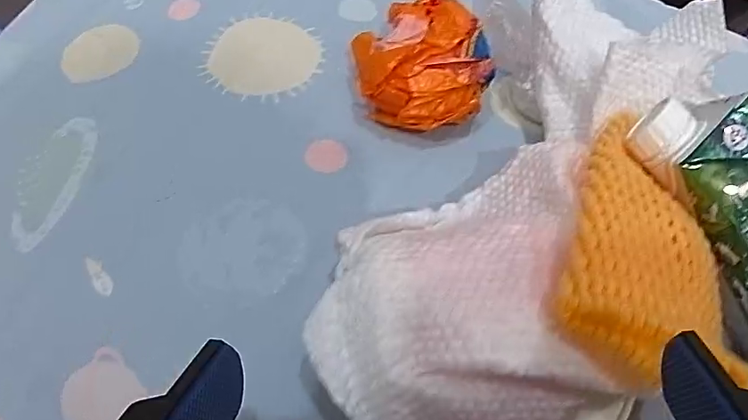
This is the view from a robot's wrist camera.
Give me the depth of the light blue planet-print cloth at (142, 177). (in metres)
~0.210 m.
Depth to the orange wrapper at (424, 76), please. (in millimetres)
~236 mm.
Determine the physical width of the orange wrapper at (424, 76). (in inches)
~2.3 in.
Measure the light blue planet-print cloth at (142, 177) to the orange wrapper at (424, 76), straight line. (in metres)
~0.132 m.
